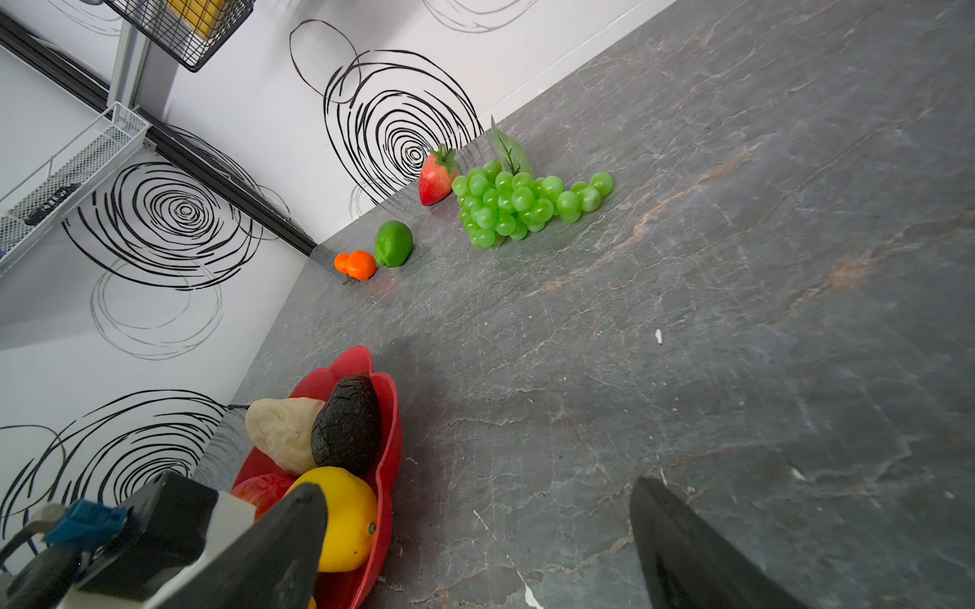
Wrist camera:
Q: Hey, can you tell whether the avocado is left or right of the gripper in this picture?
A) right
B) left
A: B
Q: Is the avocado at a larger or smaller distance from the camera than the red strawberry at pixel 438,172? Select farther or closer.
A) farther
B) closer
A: B
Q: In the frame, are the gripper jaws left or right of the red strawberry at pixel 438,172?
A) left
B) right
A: B
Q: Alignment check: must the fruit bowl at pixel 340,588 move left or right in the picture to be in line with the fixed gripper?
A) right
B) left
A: A
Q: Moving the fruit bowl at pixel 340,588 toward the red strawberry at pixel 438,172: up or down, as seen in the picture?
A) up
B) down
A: A
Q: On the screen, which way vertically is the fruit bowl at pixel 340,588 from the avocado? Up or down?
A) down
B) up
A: A
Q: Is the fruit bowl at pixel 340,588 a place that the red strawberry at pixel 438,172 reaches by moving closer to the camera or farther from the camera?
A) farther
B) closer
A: B
